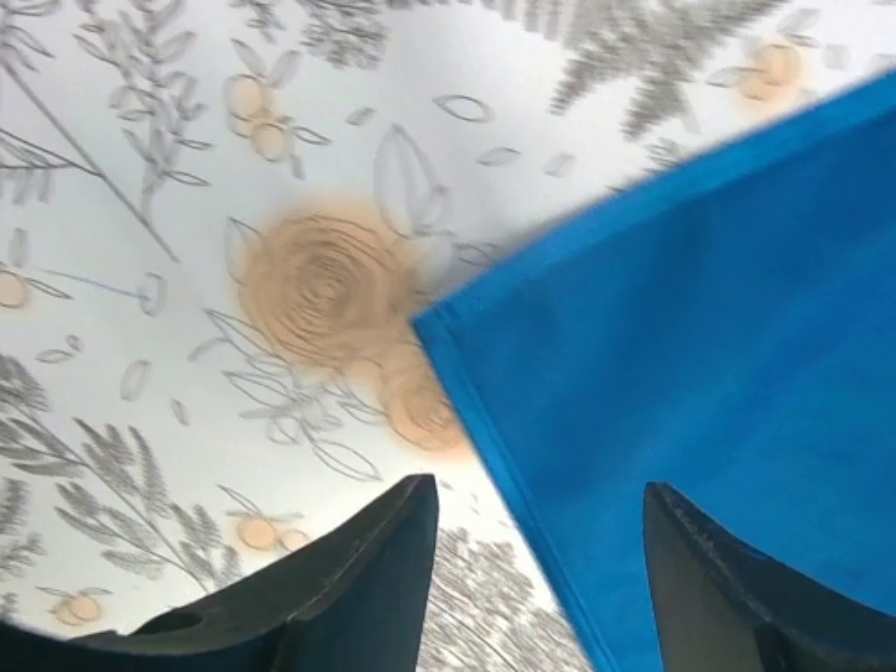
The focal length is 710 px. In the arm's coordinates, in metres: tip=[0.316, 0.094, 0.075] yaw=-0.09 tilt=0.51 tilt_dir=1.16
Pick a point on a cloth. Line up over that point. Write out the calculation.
Cloth: at (244, 171)
Spot straight below the gripper: (507, 404)
Offset right in the picture ≈ -0.061 m
Offset up in the picture ≈ 0.063 m
Picture right, in the arm's axes = (cos(yaw), sin(yaw)) = (cos(-0.09), sin(-0.09)) = (0.996, -0.090)
Picture up, in the arm's axes = (-sin(yaw), cos(yaw)) = (0.090, 0.996)
Move = offset right × picture right + offset up × picture up = -0.061 × (0.996, -0.090) + 0.063 × (0.090, 0.996) = (-0.055, 0.068) m
New position = tip + move = (0.316, 0.094) + (-0.055, 0.068) = (0.261, 0.162) m
Length of the move = √((-0.055)² + 0.068²) = 0.087 m
Lined up before the move (within 0.02 m)? 0.087 ≥ 0.02, so no
